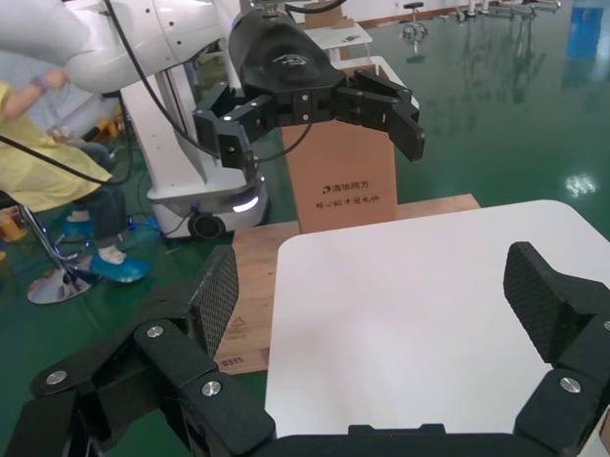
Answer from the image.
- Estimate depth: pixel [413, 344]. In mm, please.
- About 617 mm
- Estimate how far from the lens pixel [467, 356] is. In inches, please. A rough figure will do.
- About 23 in
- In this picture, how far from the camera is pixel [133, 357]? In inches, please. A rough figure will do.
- About 4 in
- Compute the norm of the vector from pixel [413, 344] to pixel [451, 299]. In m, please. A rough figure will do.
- About 0.11 m
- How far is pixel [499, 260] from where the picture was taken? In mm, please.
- About 738 mm
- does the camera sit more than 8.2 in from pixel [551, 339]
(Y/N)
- N
